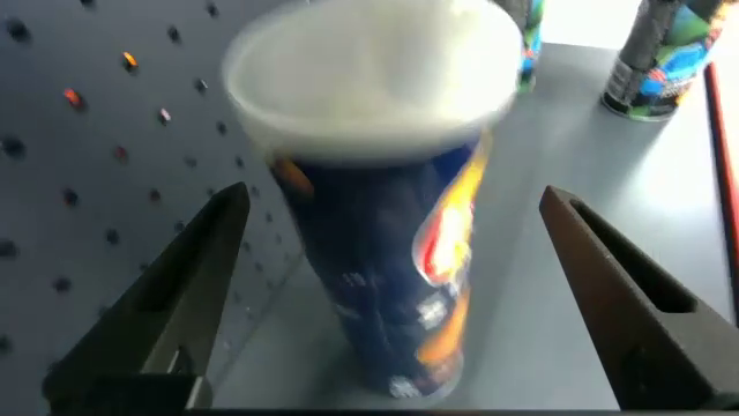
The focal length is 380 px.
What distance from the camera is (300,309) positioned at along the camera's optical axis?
0.918 feet

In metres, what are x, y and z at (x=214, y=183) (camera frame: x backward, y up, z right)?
(-0.216, 0.019, -0.089)

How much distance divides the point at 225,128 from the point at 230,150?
0.51 inches

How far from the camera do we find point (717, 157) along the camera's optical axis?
315 mm

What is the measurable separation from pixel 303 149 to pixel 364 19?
0.04m

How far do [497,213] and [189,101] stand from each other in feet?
0.78

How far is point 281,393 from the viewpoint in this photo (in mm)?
242

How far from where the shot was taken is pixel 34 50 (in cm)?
13.5

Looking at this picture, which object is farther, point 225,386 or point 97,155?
point 225,386

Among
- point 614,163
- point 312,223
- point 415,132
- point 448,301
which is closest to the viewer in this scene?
point 415,132

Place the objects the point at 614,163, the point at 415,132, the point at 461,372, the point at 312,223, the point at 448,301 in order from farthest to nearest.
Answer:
the point at 614,163 > the point at 461,372 > the point at 448,301 > the point at 312,223 > the point at 415,132

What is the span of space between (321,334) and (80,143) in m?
0.18

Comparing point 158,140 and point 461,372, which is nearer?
point 158,140

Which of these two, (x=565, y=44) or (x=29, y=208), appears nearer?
(x=29, y=208)

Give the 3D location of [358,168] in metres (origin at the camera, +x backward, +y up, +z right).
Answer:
(-0.085, 0.011, -0.002)

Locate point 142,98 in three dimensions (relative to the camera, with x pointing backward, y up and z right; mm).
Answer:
(-171, 54, -103)

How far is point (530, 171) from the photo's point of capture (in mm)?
337

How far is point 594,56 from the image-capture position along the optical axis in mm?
444

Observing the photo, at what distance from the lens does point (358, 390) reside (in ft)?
0.77

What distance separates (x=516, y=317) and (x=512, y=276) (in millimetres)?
31

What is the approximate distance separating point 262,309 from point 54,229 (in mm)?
147

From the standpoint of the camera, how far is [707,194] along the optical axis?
0.951 feet

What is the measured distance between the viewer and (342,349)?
0.25m
